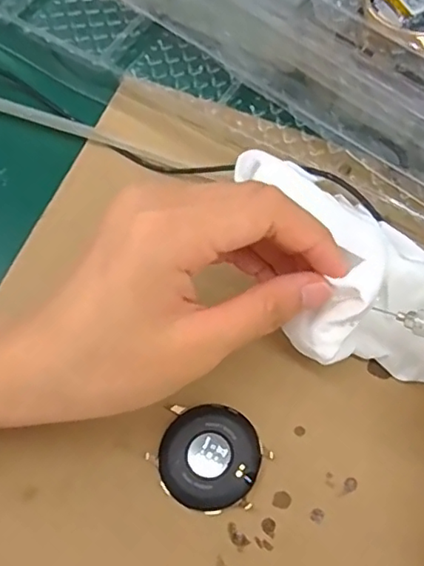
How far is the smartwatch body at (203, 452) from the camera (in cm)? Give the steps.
Edges: (209, 403), (209, 513)
True span ≈ 4.7 cm
Span in the image = 513 − 403 = 110 px
Focal length ≈ 570 px
Distance from the camera = focal length × true span ÷ span in the image = 570 × 4.7 ÷ 110 = 24.4 cm
